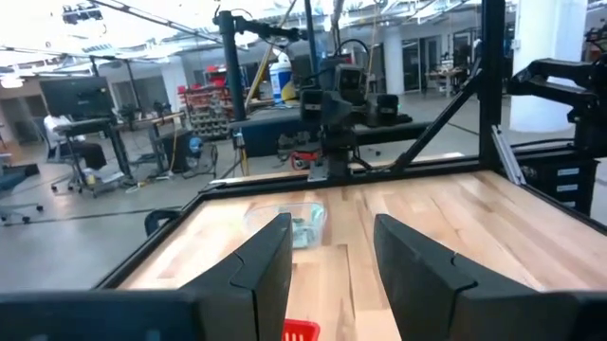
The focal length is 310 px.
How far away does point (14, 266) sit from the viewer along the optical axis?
2322 mm

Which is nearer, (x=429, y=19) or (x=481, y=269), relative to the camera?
(x=481, y=269)

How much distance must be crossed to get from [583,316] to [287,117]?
4.025ft

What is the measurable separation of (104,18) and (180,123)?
5.670 feet

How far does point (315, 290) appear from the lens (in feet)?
1.457

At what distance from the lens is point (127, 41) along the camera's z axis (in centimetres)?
426.9

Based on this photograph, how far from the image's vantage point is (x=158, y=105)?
4177 millimetres

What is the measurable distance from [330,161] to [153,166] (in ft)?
12.488

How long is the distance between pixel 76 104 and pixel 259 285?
450.4 centimetres

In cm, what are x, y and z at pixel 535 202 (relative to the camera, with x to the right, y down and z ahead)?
(44.2, 5.6, 58.6)

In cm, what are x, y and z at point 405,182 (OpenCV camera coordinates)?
(24.9, 2.3, 77.0)

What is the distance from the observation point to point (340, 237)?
1.872 feet

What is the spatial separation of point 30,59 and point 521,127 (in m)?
6.433

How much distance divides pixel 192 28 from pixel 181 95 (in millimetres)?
883

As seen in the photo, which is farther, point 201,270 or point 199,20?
point 199,20

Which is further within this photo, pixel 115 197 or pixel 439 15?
pixel 439 15

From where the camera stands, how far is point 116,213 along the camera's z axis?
2.984 metres

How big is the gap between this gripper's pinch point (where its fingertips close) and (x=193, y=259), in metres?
0.526

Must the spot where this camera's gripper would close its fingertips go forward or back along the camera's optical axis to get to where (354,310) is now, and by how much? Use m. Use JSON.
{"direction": "forward", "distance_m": 0.288}

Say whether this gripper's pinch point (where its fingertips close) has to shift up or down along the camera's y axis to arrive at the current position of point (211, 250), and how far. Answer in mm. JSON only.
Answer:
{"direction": "down", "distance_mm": 130}

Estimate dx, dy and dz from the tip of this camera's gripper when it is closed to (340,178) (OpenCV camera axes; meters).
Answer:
(0.081, -0.005, 0.723)

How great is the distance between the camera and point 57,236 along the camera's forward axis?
268.2 cm

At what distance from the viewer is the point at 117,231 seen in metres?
2.617

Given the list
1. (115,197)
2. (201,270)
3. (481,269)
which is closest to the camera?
(481,269)

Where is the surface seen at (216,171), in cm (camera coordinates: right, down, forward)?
(-105.6, -1.5, 362.4)

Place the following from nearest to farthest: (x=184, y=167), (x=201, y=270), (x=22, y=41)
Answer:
(x=201, y=270)
(x=184, y=167)
(x=22, y=41)

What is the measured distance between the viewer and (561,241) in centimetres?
46.6
